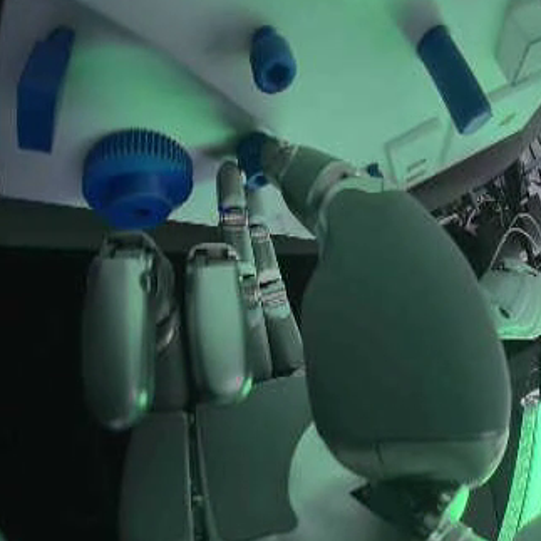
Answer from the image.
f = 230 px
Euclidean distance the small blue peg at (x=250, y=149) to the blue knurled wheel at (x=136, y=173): 0.06 m.
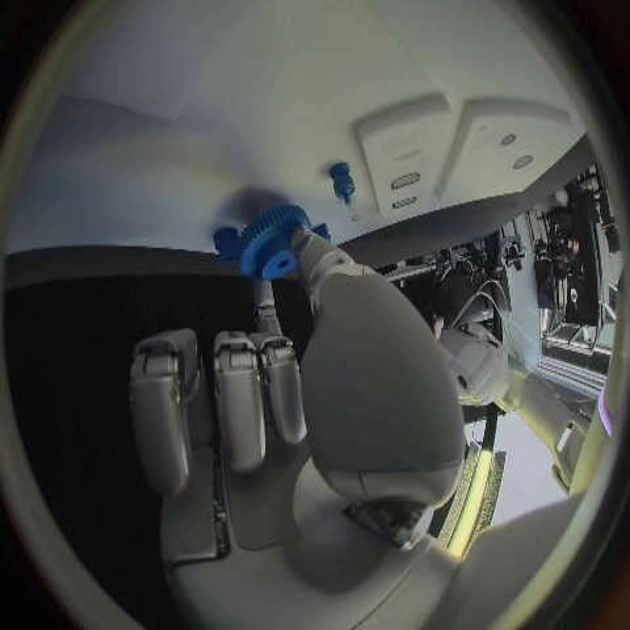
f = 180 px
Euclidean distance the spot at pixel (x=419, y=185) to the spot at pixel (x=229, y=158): 0.14 m.
